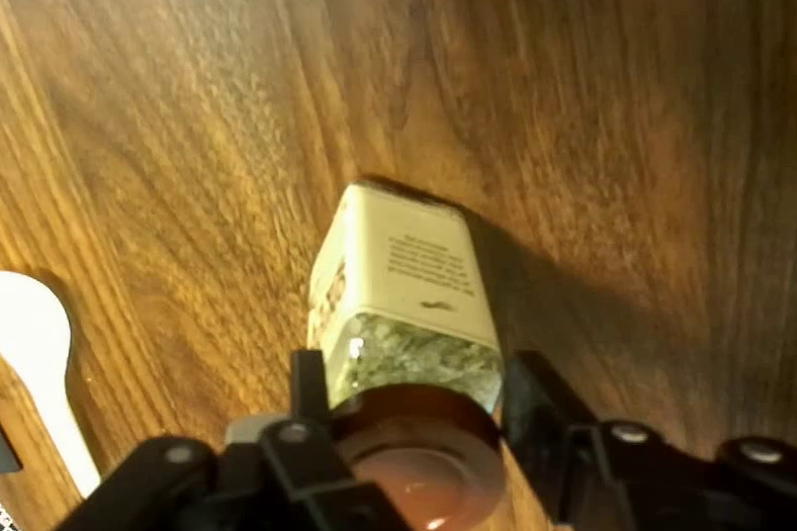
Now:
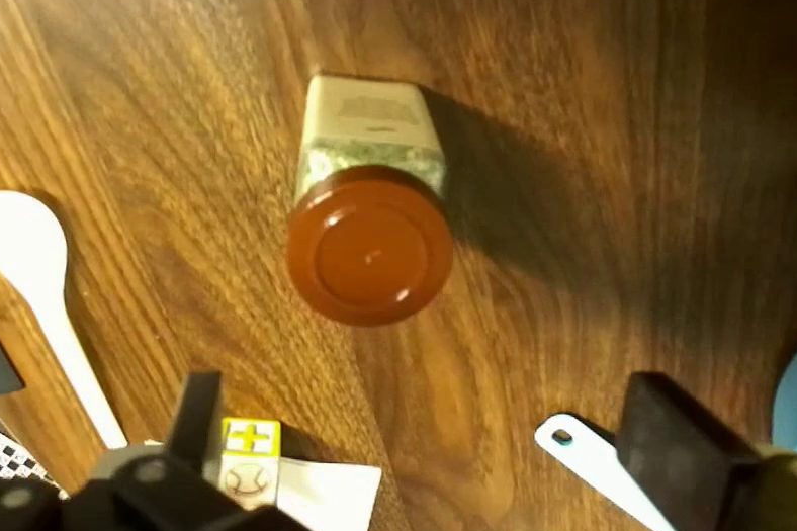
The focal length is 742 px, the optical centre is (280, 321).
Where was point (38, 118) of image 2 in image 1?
[47, 197]
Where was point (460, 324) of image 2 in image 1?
hidden
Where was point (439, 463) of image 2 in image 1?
out of view
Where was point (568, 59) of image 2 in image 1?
[641, 170]
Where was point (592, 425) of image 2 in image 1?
out of view
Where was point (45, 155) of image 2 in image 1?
[52, 234]
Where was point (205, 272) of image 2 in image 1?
[218, 367]
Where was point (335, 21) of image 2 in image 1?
[373, 114]
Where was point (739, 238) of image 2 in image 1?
out of view
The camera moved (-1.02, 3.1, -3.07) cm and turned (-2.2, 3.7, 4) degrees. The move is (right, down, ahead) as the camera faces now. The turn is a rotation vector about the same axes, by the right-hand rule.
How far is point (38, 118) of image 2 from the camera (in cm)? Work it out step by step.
Match in image 1: (47, 197)
Lens distortion: small
With the camera's turn undone = (47, 197) rotated by (2.2, -3.7, -4) degrees = (-18, 183)
Shift in y = 183 − 118 = 65 px
Pixels from centre = 183 − 321 = -138 px
Depth = (focal length × move down − pixels from centre × move ahead) ÷ shift = (742 × 3.1 − (-138) × (-3.07)) ÷ 65 = (2300.2 − 423.66) ÷ 65 = 1876.54 ÷ 65 = 28.9 cm
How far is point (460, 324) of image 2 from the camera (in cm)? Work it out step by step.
Match in image 1: hidden, so can't triangulate
Estimated depth ≈ 33.5 cm
